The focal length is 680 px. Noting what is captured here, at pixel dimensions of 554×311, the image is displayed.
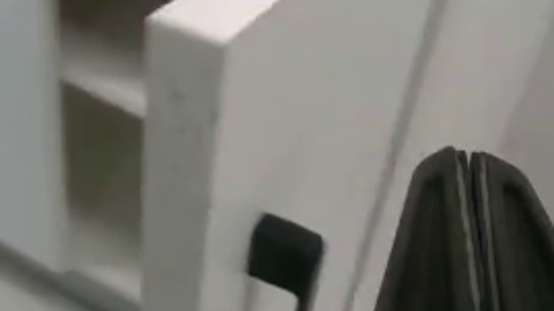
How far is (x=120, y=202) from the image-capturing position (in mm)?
1055

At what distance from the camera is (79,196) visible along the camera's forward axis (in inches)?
40.99

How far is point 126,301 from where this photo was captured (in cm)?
93.0

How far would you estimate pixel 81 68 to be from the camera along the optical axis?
797 millimetres

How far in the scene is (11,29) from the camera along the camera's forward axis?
2.565ft

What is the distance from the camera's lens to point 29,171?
2.887 feet

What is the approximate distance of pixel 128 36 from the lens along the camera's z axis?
0.862 m

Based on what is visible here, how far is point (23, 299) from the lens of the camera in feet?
3.479

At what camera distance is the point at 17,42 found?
2.573 ft
